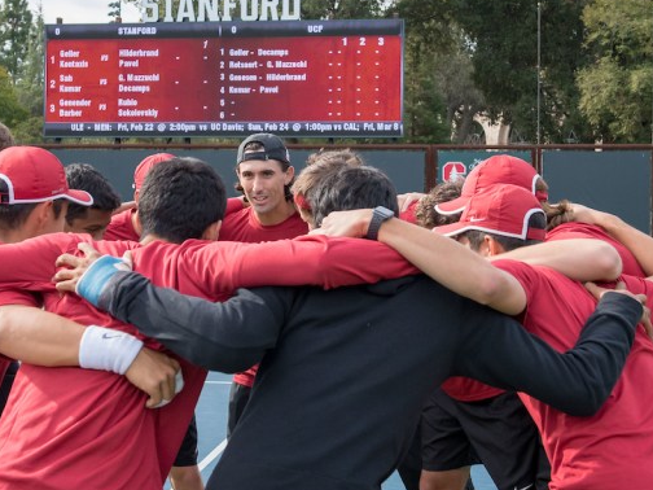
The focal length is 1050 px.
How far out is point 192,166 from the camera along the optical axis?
10.8ft

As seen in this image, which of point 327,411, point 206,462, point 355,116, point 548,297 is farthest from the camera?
point 355,116

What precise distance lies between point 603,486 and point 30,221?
1955 mm

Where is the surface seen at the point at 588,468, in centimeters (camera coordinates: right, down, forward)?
(78, 67, 322)

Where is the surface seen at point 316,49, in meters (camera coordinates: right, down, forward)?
(-0.21, -4.10, 22.16)

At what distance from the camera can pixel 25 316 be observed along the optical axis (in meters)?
2.97

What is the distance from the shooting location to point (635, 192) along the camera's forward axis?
2381cm

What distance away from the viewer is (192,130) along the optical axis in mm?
22707

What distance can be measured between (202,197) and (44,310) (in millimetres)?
584

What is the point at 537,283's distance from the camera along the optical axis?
131 inches

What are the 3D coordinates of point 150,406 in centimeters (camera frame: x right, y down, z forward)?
(-49, 45, 291)

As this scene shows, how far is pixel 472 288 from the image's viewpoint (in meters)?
2.90

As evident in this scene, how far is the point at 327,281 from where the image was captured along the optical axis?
2.83 m

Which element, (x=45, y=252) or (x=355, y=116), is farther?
(x=355, y=116)

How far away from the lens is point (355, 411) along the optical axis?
111 inches

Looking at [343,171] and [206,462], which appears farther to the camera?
[206,462]

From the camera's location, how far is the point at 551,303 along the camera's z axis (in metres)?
3.35

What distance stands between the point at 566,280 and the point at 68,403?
1657 millimetres

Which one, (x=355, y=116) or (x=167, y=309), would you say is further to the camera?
(x=355, y=116)

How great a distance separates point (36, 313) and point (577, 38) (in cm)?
5275

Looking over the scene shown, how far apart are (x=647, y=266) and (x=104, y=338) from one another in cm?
223

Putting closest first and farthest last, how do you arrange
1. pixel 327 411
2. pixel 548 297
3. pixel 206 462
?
pixel 327 411 → pixel 548 297 → pixel 206 462

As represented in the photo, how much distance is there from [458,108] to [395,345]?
6103 cm
